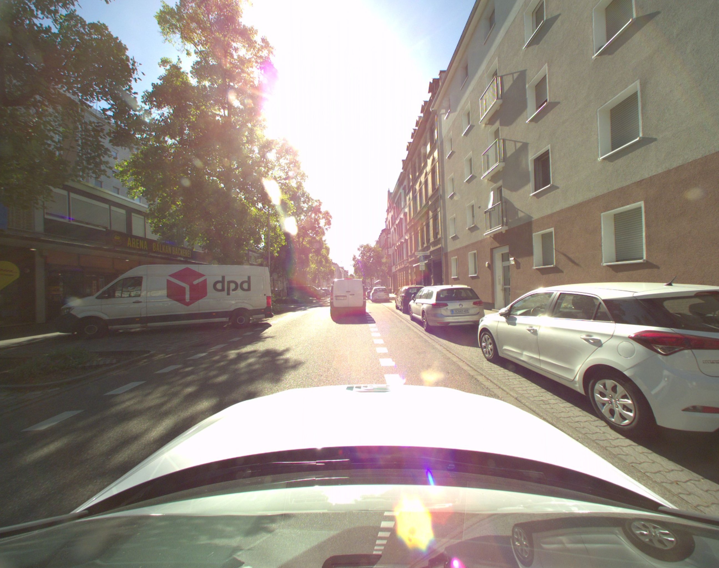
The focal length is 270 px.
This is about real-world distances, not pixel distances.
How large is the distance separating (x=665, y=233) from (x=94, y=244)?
23.2 meters

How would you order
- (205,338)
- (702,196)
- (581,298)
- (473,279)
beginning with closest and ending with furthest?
(581,298) → (702,196) → (205,338) → (473,279)

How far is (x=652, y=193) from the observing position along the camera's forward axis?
20.1 feet

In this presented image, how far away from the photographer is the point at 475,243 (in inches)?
597

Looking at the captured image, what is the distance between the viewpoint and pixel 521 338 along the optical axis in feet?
13.8

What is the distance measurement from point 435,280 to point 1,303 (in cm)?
2487

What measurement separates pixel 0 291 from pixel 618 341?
1752 cm

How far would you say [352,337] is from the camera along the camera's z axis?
784 cm

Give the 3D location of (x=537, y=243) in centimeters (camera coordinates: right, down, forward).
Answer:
(659, -148, 1025)

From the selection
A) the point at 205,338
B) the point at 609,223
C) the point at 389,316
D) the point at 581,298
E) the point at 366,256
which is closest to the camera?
the point at 581,298

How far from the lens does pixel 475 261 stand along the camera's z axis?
16026mm

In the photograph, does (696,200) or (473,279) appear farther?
(473,279)

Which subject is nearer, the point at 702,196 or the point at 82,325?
the point at 702,196

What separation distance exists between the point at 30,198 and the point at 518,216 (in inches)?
587

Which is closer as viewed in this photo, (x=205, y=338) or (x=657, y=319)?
(x=657, y=319)

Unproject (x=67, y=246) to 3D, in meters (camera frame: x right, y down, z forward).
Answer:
(-12.96, -1.54, 11.73)

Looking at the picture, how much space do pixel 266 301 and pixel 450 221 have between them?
1378cm

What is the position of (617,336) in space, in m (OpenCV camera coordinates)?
(2.55, 0.54, 2.71)

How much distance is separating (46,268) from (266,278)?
10595 millimetres

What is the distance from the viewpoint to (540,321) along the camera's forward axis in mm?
3822

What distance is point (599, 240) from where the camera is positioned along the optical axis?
7511 millimetres

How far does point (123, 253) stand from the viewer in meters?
14.3

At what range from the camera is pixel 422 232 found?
28.2 m
